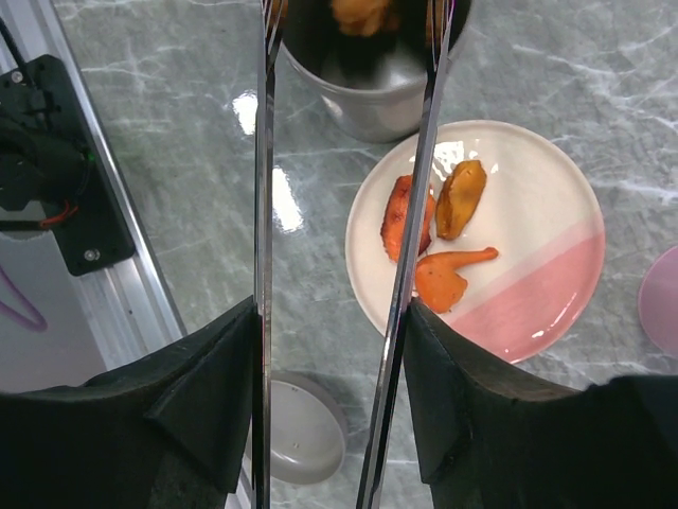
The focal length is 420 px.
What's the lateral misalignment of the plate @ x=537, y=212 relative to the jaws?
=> 6.4 in right
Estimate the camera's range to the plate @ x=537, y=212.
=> 13.5 in
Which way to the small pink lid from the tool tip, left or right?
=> right
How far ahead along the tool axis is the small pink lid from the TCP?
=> 4.4 in
